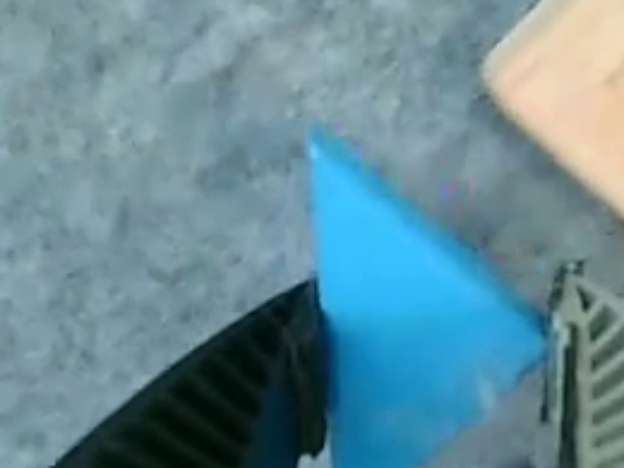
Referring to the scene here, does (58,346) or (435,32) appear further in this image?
(58,346)

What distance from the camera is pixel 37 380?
0.154 m

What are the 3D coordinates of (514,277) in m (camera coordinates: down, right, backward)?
(0.006, 0.026, -0.139)

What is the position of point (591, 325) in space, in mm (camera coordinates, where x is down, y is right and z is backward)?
(10, 30, -114)

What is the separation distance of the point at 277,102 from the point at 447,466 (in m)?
0.061

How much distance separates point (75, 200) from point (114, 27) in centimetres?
2.4

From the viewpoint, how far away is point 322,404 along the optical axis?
0.128m

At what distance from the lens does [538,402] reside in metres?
0.148

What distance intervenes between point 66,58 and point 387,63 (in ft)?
0.123

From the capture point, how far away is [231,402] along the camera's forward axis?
0.112 m

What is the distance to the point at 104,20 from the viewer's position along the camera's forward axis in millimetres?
125

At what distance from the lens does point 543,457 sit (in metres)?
0.154

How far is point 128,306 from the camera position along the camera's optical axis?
146 millimetres

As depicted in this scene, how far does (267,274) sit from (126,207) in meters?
0.020

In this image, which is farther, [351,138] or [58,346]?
[58,346]

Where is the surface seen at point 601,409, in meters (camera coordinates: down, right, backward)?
(0.017, 0.027, -0.102)

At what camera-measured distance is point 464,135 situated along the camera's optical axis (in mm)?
129

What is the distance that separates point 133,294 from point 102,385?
0.054 feet

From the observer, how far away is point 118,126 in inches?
5.19
